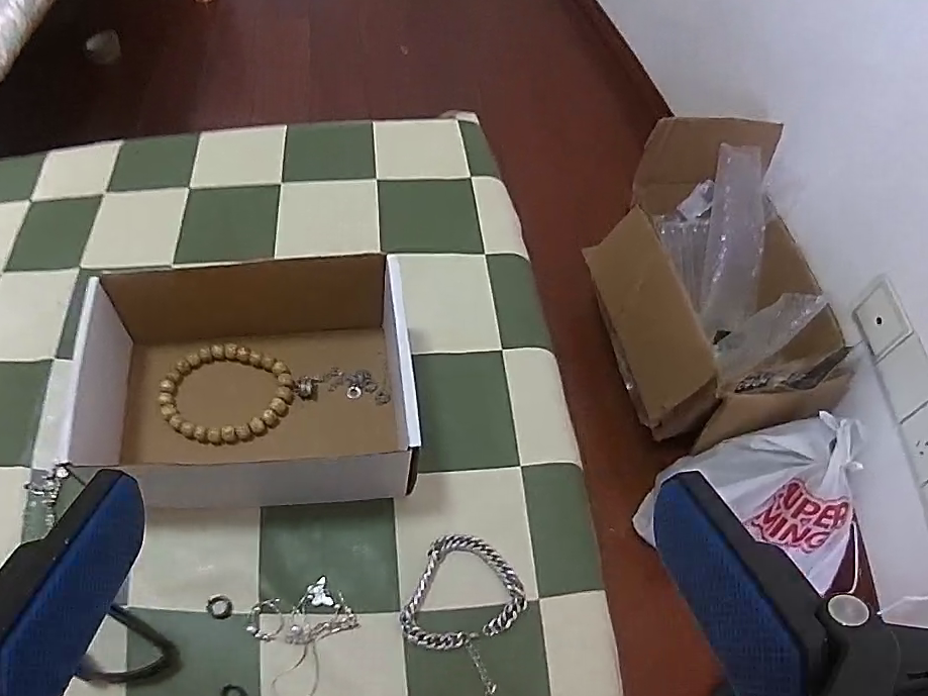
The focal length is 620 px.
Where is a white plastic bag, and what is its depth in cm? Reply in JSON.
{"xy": [786, 480], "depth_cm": 61.0}
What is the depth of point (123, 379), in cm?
36.9
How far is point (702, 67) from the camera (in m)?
1.044
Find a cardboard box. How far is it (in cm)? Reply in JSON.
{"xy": [320, 316], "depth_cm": 39.6}
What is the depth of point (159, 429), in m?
0.361
